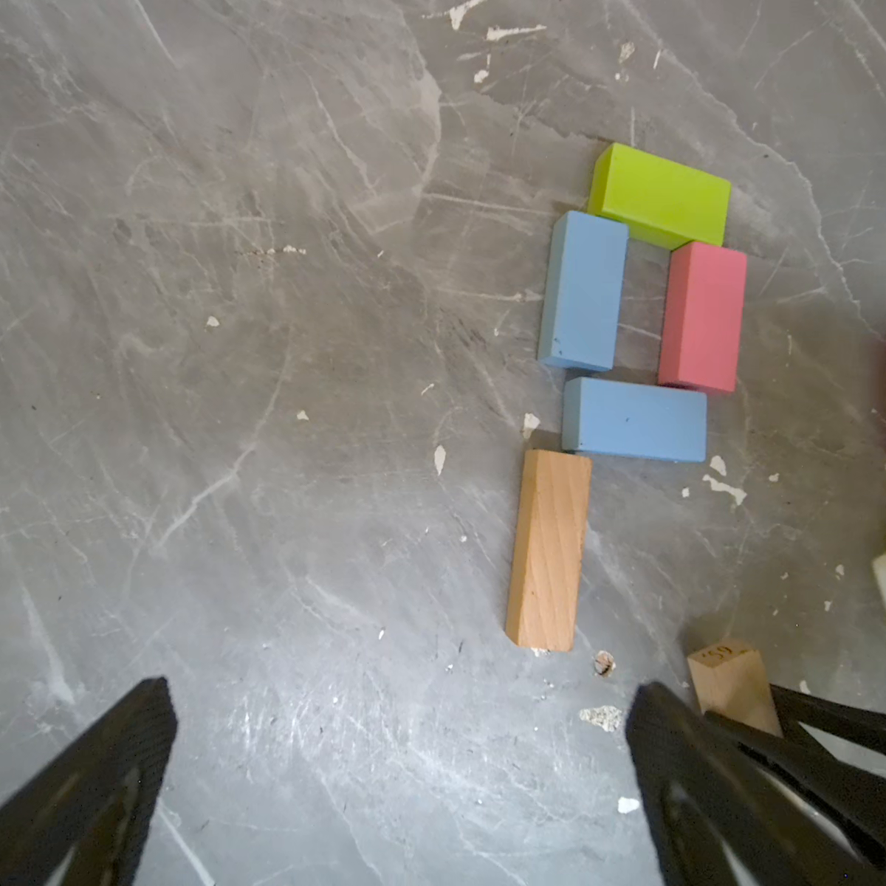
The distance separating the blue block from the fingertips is 0.17 metres.
